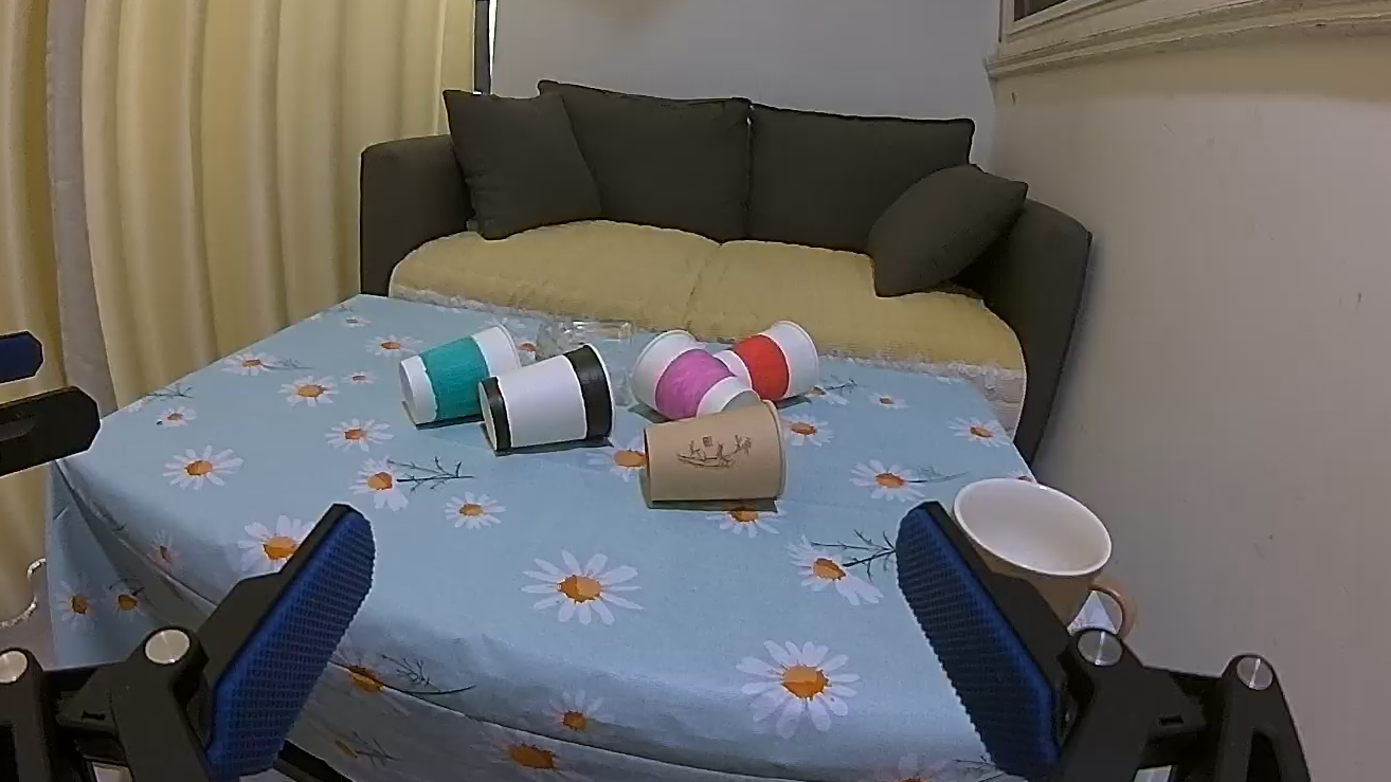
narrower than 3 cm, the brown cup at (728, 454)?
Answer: No.
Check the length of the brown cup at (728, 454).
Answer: 8.9 cm.
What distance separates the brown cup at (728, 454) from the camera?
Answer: 40.9 cm.
